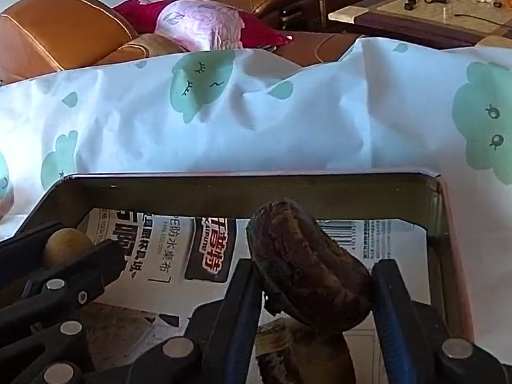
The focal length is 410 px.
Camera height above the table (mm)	150
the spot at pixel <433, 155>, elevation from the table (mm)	31
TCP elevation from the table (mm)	44
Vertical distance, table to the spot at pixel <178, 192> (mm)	33
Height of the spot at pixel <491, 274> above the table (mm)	0
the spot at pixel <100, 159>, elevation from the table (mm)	25
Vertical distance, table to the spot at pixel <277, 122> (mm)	45
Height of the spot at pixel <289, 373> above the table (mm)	29
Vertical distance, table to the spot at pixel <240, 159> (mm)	31
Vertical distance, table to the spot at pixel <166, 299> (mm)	0
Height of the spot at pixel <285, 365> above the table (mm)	30
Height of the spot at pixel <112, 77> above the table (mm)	65
